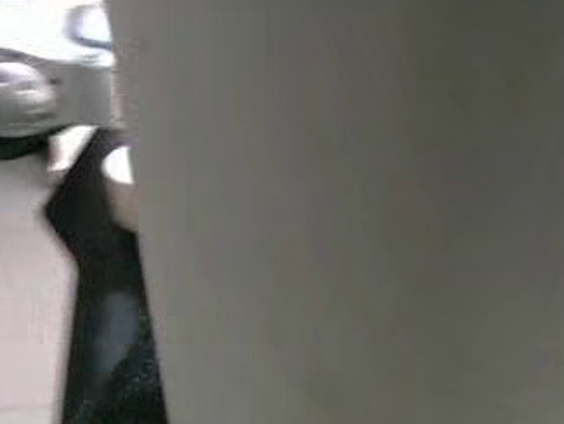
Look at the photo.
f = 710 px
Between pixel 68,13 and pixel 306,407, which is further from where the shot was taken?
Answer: pixel 68,13
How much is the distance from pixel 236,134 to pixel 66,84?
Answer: 266 mm
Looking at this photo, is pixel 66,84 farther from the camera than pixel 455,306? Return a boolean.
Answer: true
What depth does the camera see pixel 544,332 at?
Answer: 48 mm
